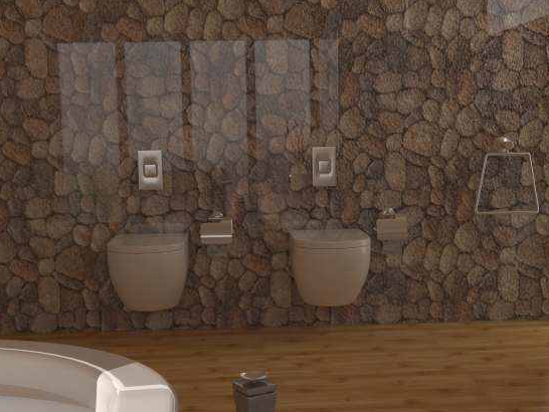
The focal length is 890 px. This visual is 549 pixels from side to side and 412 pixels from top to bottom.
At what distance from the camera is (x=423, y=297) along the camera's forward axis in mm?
4648

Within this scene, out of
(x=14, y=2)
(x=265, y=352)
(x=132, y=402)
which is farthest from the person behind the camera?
(x=14, y=2)

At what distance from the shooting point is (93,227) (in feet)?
14.9

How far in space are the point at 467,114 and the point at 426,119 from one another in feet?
0.68

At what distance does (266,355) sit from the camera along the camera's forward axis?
4067 mm

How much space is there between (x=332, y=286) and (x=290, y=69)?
1130 mm

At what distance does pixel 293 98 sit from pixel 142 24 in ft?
2.73

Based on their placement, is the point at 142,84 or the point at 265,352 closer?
the point at 265,352

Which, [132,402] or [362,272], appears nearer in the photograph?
[132,402]

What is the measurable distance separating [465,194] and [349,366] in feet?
4.12

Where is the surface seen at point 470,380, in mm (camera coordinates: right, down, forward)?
(798, 712, 3607)

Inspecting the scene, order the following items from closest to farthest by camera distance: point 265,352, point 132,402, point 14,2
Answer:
point 132,402 → point 265,352 → point 14,2

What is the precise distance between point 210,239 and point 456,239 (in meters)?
1.28

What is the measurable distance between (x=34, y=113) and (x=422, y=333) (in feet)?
7.32

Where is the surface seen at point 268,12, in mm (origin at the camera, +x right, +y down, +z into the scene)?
(-28, -958, 4485)

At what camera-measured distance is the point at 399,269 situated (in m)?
4.63

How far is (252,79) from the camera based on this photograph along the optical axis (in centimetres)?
451

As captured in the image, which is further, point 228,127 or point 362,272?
point 228,127

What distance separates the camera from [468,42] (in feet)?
14.9

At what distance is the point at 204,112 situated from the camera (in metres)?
4.51

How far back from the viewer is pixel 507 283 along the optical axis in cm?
466

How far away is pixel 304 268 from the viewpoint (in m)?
4.18

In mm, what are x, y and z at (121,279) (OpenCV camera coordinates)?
(-714, 345, 4136)
